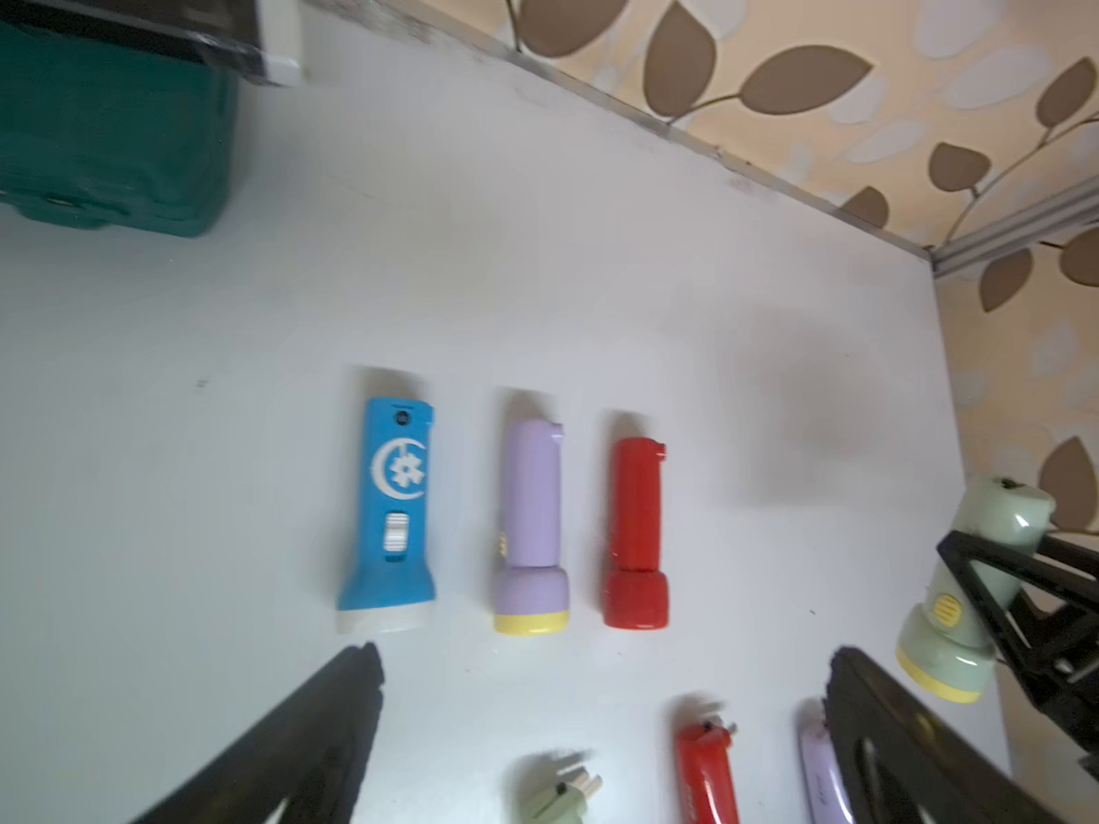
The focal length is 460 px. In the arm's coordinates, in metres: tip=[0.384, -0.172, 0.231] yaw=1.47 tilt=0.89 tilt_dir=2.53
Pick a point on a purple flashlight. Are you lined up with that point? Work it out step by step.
Purple flashlight: at (534, 581)
Spot straight below the gripper: (432, 599)
Error right in the image ≈ 0.057 m
Error up in the image ≈ 0.007 m
Image right, in the arm's axes = (cos(yaw), sin(yaw)) = (cos(1.47), sin(1.47)) = (0.101, 0.995)
Image up, in the arm's axes = (-sin(yaw), cos(yaw)) = (-0.995, 0.101)
Move = error right · image right + error up · image up = 0.057 · (0.101, 0.995) + 0.007 · (-0.995, 0.101) = (-0.001, 0.057) m
Target = tip + move = (0.384, -0.172) + (-0.001, 0.057) = (0.383, -0.115) m
Distance to move = √((-0.001)² + 0.057²) = 0.057 m
Lined up (within 0.02 m)? 0.057 ≥ 0.02, so no
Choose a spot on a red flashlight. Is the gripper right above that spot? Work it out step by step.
Red flashlight: at (635, 585)
Spot straight below the gripper: (432, 599)
Error right in the image ≈ 0.127 m
Error up in the image ≈ 0.002 m
Image right, in the arm's axes = (cos(yaw), sin(yaw)) = (cos(1.47), sin(1.47)) = (0.101, 0.995)
Image up, in the arm's axes = (-sin(yaw), cos(yaw)) = (-0.995, 0.101)
Move = error right · image right + error up · image up = 0.127 · (0.101, 0.995) + 0.002 · (-0.995, 0.101) = (0.011, 0.127) m
Target = tip + move = (0.384, -0.172) + (0.011, 0.127) = (0.395, -0.045) m
Distance to move = √(0.011² + 0.127²) = 0.127 m
Lined up (within 0.02 m)? 0.127 ≥ 0.02, so no
